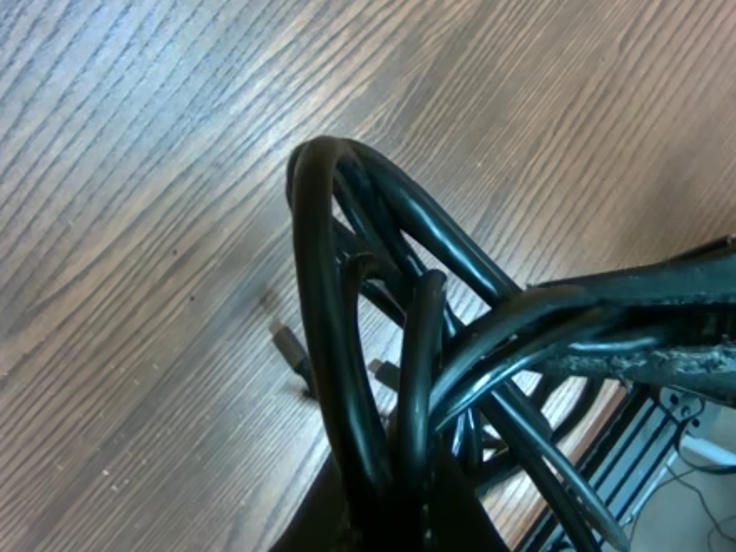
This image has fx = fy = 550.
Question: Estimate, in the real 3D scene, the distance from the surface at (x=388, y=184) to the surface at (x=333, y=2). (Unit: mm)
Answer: 248 mm

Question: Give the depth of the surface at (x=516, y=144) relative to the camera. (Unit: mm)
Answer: 359 mm

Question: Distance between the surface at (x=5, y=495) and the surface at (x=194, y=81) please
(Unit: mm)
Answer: 241 mm

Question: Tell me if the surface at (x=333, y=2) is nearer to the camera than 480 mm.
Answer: yes

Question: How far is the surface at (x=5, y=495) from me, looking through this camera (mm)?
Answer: 299 mm

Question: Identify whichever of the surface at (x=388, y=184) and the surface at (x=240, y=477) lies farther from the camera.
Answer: the surface at (x=240, y=477)

